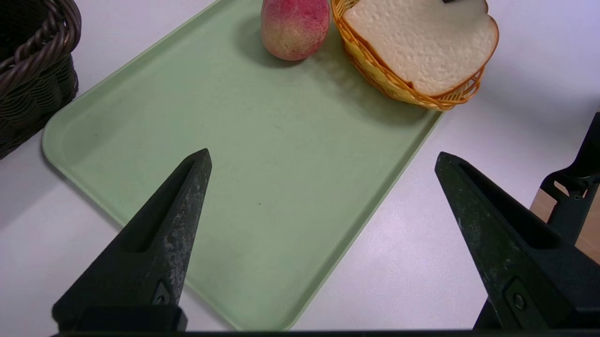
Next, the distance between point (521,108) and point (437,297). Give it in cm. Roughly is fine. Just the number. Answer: 27
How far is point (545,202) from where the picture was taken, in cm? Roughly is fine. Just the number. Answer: 47
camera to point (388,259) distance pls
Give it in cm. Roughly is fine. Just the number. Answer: 29
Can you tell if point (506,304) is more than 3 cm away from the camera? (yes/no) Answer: Yes.
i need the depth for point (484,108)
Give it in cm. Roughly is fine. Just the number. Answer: 37
